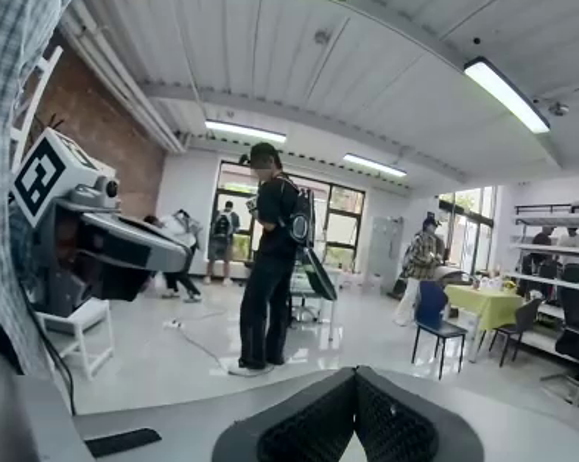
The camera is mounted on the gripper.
<question>depth from camera for the surface at (264, 122)
a. 25.2 feet
b. 12.1 feet</question>
<answer>b.</answer>
<question>Measure how far the surface at (411, 371) and the surface at (158, 320) are from each other.
a. 14.8 feet
b. 8.7 feet</question>
<answer>b.</answer>
<question>Given the surface at (205, 322) and the surface at (411, 371), return the one farther from the camera.
a. the surface at (205, 322)
b. the surface at (411, 371)</question>
<answer>a.</answer>
<question>What depth does the camera see the surface at (156, 349) at?
a. 8.8 feet
b. 5.6 feet</question>
<answer>b.</answer>
<question>Work out which of the surface at (158, 320) and the surface at (227, 177) is closer to the camera.
a. the surface at (227, 177)
b. the surface at (158, 320)</question>
<answer>b.</answer>
<question>Is the surface at (229, 190) at less than 30 feet from the camera?
a. No
b. Yes</question>
<answer>b.</answer>
